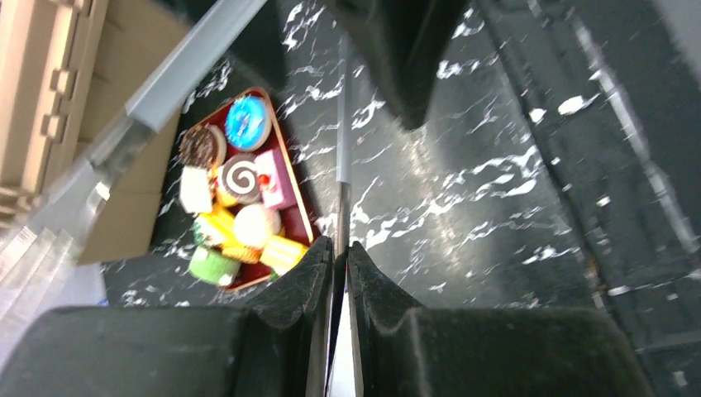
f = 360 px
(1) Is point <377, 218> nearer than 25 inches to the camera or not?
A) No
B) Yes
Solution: B
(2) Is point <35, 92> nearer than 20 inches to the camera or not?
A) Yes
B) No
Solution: A
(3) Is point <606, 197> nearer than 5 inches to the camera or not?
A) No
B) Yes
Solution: A
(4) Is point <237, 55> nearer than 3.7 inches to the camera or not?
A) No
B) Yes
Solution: A
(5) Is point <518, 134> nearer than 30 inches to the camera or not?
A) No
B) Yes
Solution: B
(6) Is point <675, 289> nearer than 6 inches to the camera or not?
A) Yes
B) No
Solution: B
